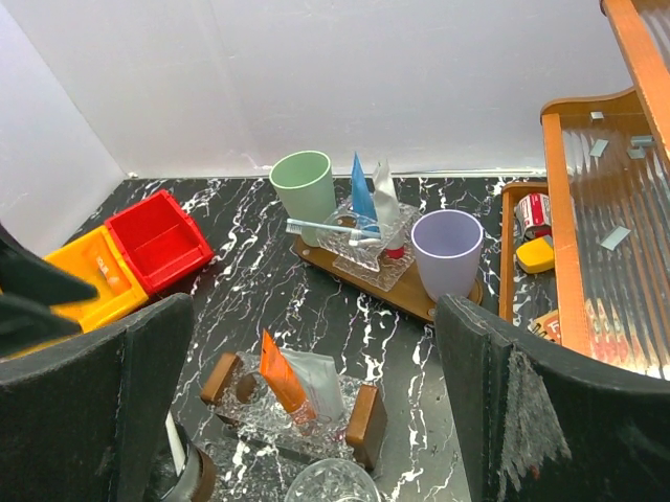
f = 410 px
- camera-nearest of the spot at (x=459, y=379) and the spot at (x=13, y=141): The spot at (x=459, y=379).
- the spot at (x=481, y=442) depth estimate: 106 millimeters.
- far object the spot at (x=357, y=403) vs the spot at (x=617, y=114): The spot at (x=617, y=114).
